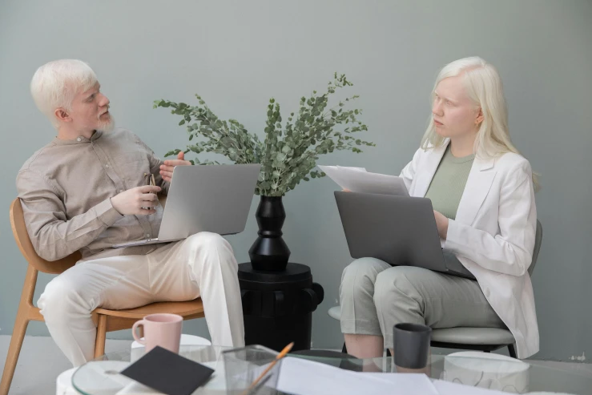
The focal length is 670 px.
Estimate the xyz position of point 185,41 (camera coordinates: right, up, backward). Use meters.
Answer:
(-0.51, 0.73, -3.10)

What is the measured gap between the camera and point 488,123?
2327 mm

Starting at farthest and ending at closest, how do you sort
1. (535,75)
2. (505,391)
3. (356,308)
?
1. (535,75)
2. (356,308)
3. (505,391)

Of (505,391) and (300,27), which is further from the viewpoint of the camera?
(300,27)

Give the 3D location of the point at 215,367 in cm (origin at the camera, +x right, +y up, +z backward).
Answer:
(-18, -38, -148)

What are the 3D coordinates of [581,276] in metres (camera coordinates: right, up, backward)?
(1.28, -0.35, -3.00)

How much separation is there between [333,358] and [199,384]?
0.36 m

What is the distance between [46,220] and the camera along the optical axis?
2.28 meters

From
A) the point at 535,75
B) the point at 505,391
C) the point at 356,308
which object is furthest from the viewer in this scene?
the point at 535,75

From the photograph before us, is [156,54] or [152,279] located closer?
[152,279]

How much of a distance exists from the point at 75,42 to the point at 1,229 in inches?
38.5

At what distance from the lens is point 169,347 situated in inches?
57.7

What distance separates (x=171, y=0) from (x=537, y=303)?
2.18 meters

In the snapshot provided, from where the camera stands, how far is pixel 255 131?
3116 mm

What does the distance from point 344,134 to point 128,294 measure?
1.25 m

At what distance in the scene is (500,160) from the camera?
2.28 meters

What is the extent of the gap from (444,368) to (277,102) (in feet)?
6.06

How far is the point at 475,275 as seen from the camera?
219 cm

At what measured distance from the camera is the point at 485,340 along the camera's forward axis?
2.05m

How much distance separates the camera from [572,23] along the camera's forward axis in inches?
114

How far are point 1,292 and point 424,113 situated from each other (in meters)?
2.20

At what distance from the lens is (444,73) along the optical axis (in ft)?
7.83
